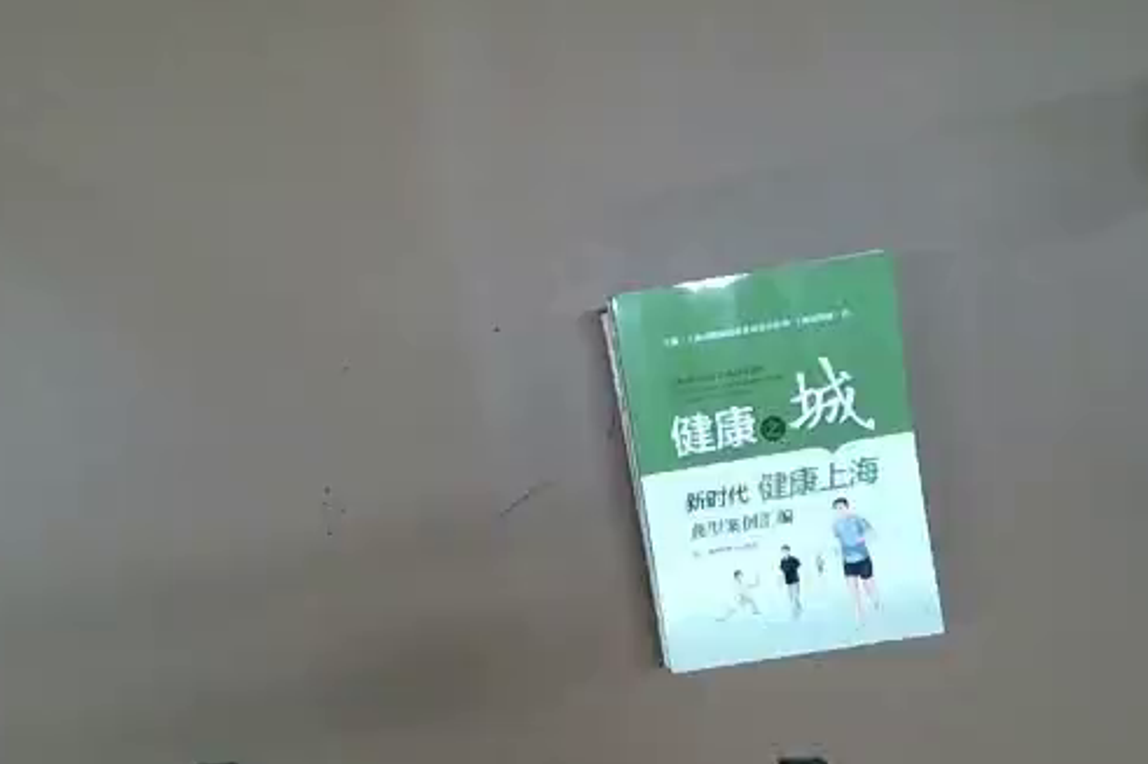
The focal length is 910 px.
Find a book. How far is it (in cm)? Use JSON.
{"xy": [761, 384], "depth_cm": 55.7}
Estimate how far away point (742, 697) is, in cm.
61.0
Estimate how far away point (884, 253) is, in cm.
55.0
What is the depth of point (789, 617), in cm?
56.8
